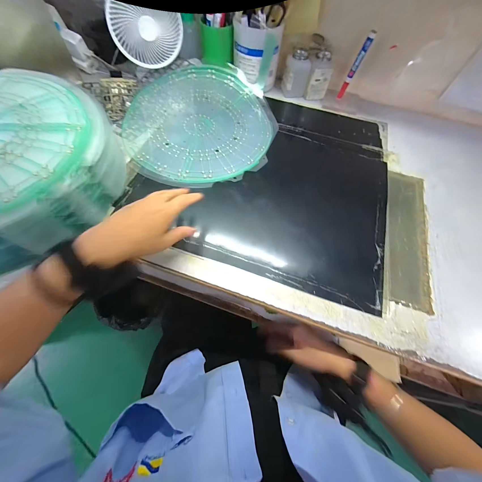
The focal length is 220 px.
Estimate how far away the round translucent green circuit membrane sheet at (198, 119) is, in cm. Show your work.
Edge pixels: (121, 126), (277, 126)
Physical size across the view ≈ 36.1 cm
Apparent size = 277 − 121 = 156 px
Distance from the camera = focal length × physical size / apparent size = 220 × 36.1 / 156 = 50.9 cm
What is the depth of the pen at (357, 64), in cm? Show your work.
Edge pixels: (375, 30), (337, 98)
Physical size across the view ≈ 18.9 cm
Apparent size = √((375 − 337)² + (98 − 30)²) = 78 px
Distance from the camera = focal length × physical size / apparent size = 220 × 18.9 / 78 = 53.3 cm
